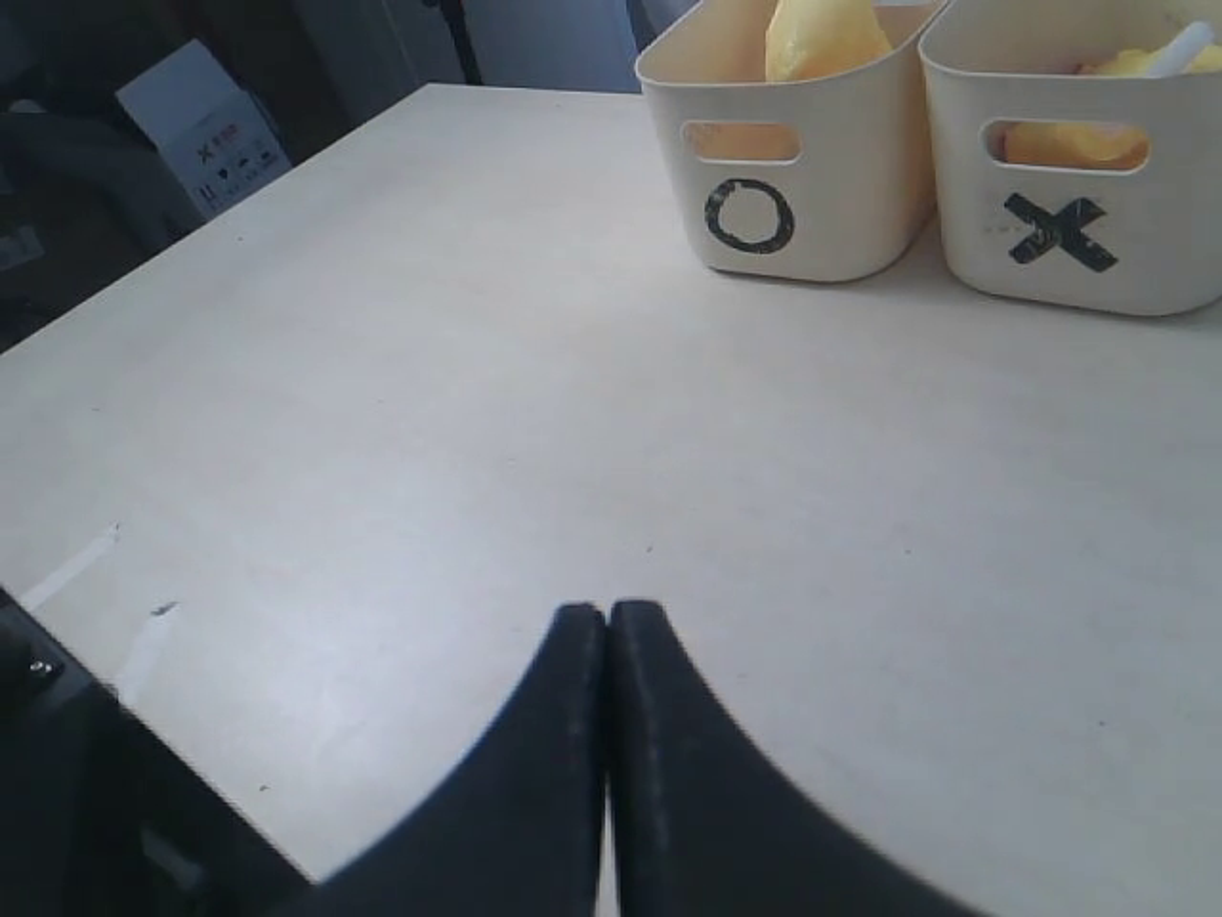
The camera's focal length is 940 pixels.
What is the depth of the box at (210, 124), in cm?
175.9
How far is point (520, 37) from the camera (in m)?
1.576
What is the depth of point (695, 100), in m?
0.559
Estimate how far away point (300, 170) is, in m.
1.041
